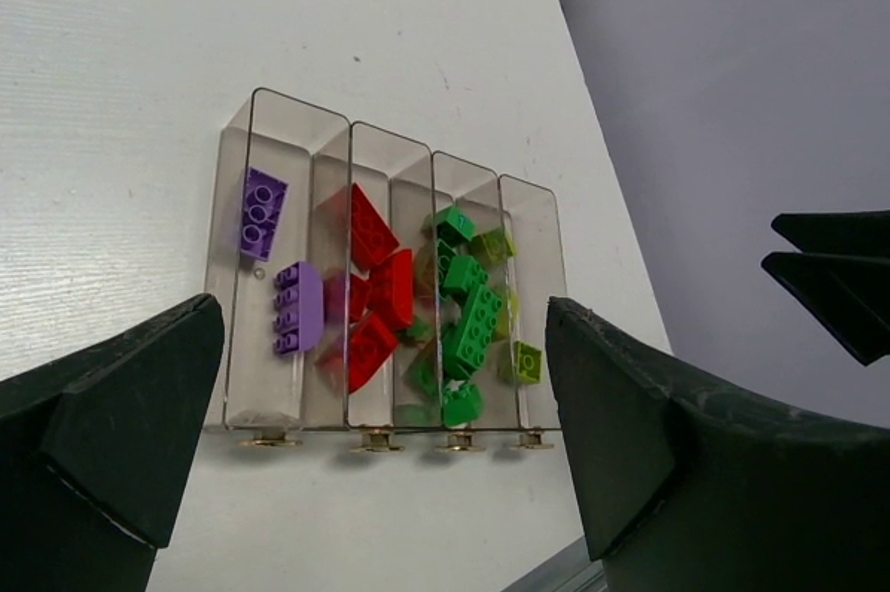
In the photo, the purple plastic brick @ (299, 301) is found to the left of the gripper.
